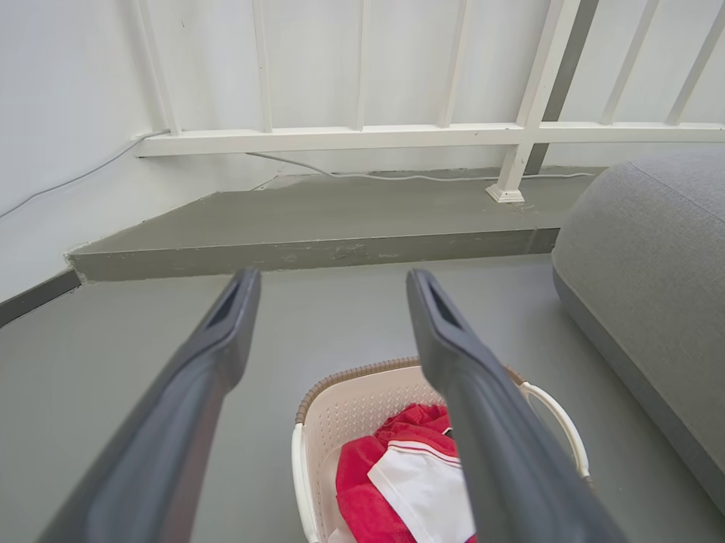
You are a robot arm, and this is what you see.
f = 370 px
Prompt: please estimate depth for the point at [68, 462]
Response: 47.0 centimetres

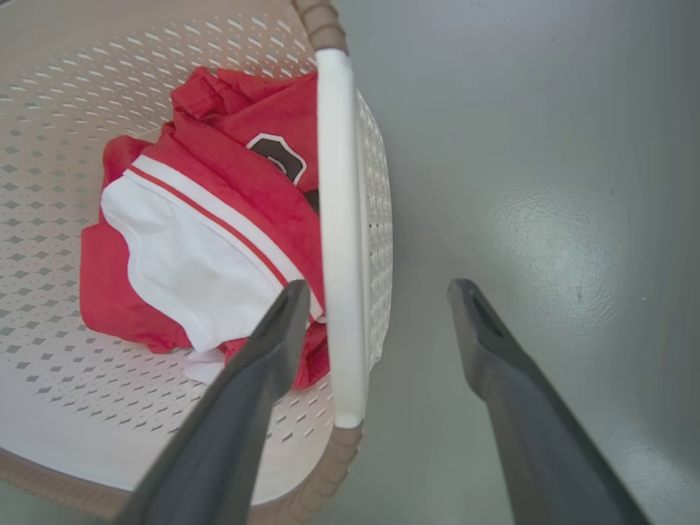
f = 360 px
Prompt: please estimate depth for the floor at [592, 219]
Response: 20.4 centimetres

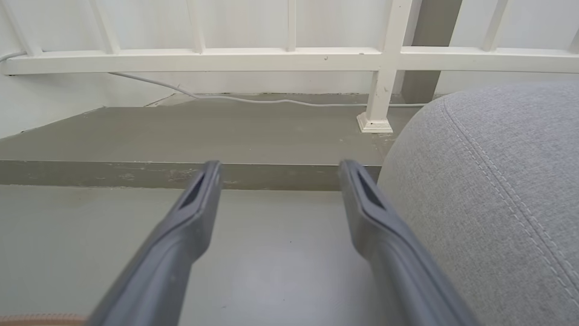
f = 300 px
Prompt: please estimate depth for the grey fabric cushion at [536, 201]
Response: 20.0 centimetres

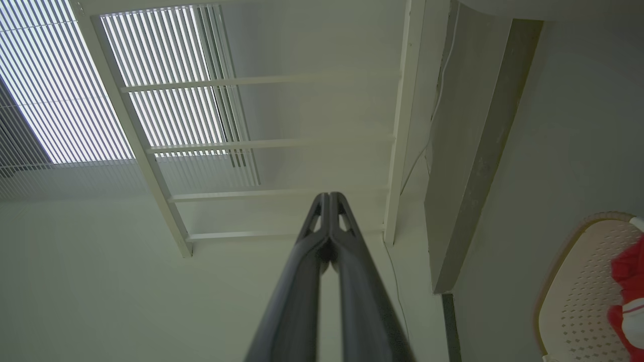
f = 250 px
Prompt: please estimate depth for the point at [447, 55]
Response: 79.3 centimetres

